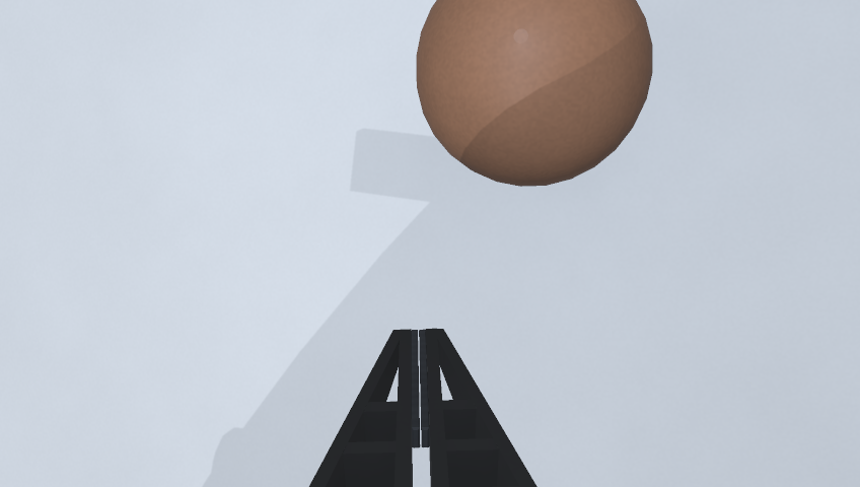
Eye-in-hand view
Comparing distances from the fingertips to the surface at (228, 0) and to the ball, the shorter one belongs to the ball.
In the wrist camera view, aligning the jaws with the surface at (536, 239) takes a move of 27mm to the right and 8mm up.
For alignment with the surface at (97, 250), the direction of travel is left.
